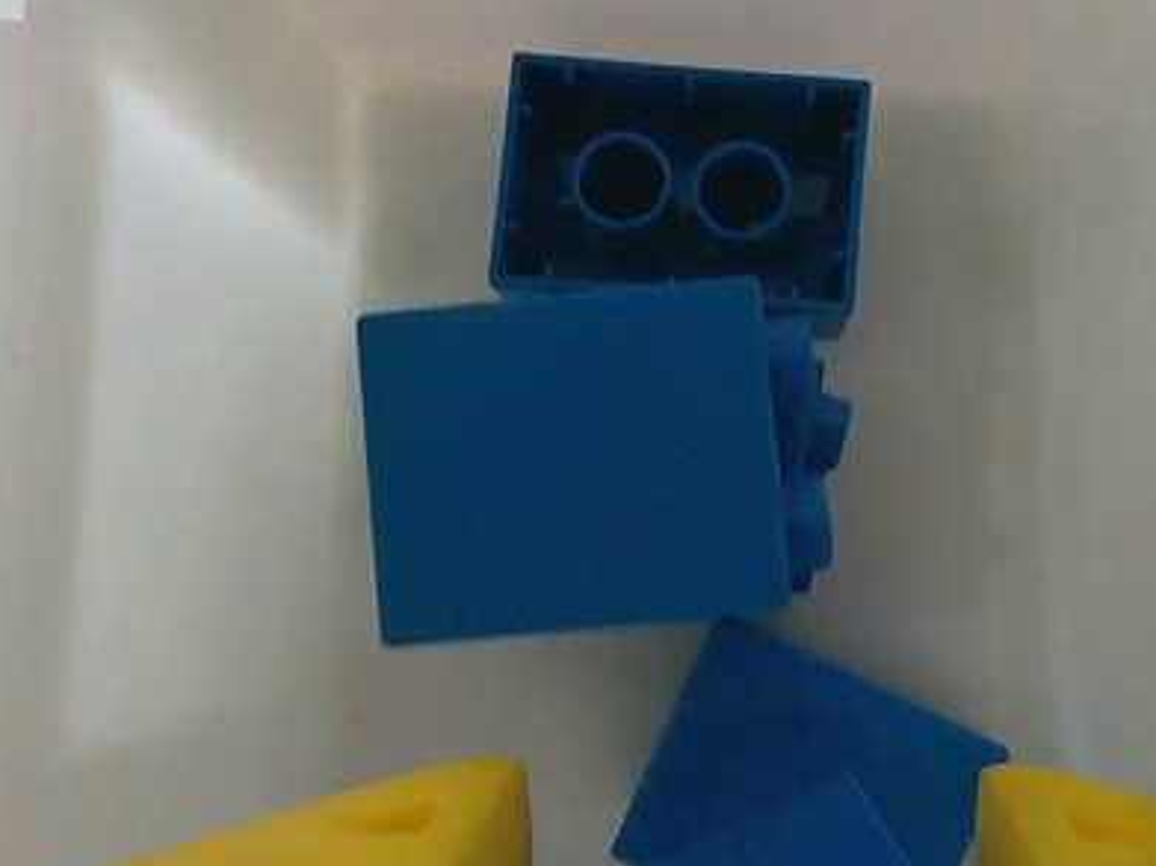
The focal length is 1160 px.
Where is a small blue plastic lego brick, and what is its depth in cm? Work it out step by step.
Location: (578, 456)
Edge pixels: (594, 292), (622, 622)
Size in pixels = √((622 − 594)² + (622 − 292)²) = 331 px
True size ≈ 3.1 cm
Depth = focal length × true size / size in pixels = 1160 × 3.1 / 331 = 10.9 cm
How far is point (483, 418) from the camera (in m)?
0.108
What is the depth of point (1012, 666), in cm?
16.7
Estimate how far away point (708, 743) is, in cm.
14.9
